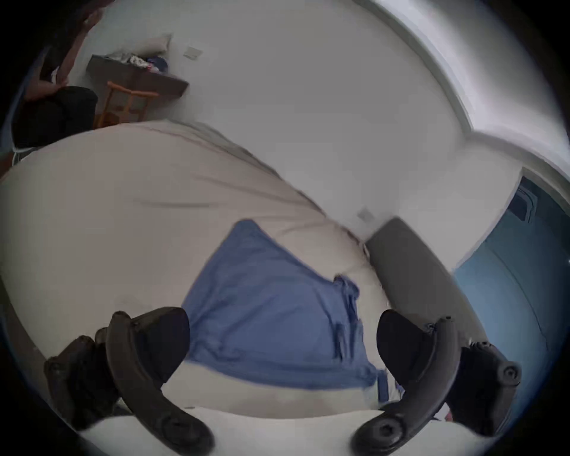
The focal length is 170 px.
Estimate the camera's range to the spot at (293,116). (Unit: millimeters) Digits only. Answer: 1111
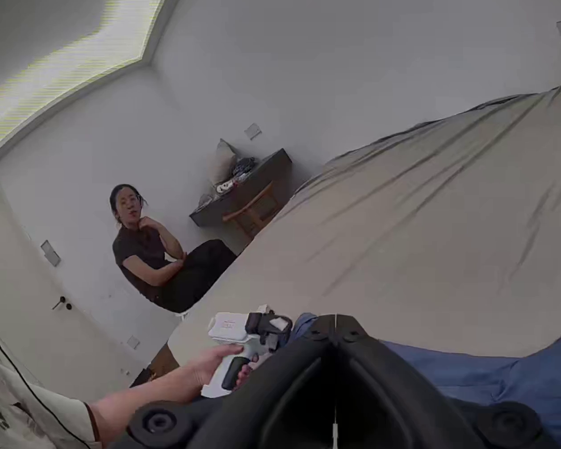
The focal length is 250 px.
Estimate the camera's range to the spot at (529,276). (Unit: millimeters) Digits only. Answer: 275
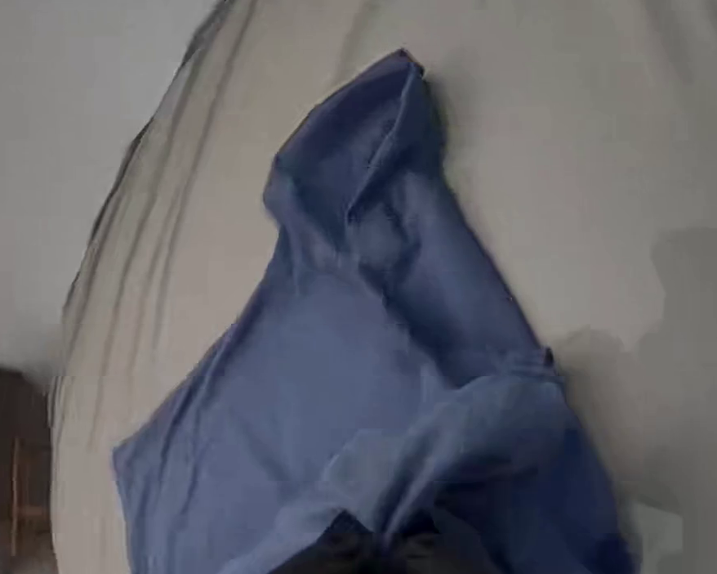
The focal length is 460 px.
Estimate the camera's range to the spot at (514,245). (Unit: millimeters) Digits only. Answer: 242
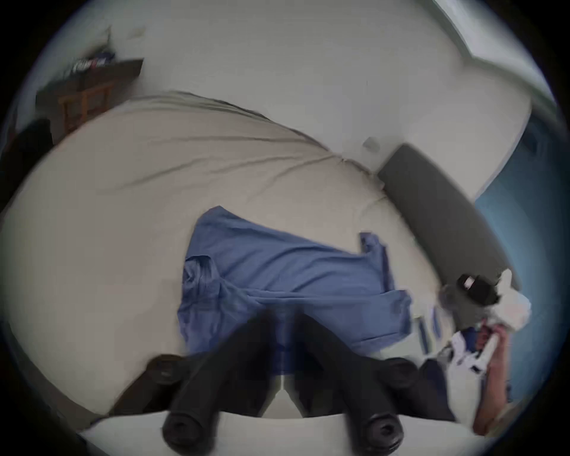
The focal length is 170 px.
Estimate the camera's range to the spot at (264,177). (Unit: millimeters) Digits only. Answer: 519
